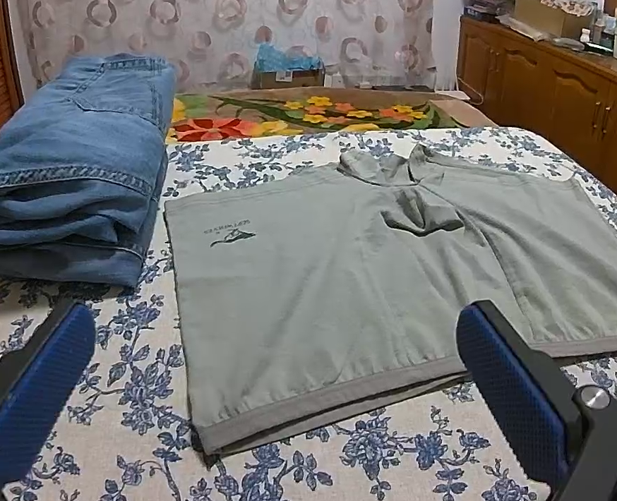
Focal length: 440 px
### For this image, determine the depth of the point at (390,82).
Options: 2195 mm | 1215 mm
2195 mm

### How long would a straight line from the point at (457,149) to the point at (152,442) be?
Options: 269 mm | 478 mm | 152 mm
478 mm

### If I'm looking through this camera, how far away is the point at (457,149)?
Options: 1493 mm | 2516 mm | 526 mm | 886 mm
526 mm

### Find which of the point at (597,271) and the point at (152,442) lies farther from the camera.
Options: the point at (597,271) | the point at (152,442)
the point at (597,271)

### Give an estimate of the distance between the point at (220,461) and the point at (342,6).
Options: 1011 mm | 2192 mm | 4752 mm
2192 mm

### So how far away from us is the point at (443,478) in this picture?
Options: 206 mm | 345 mm
206 mm

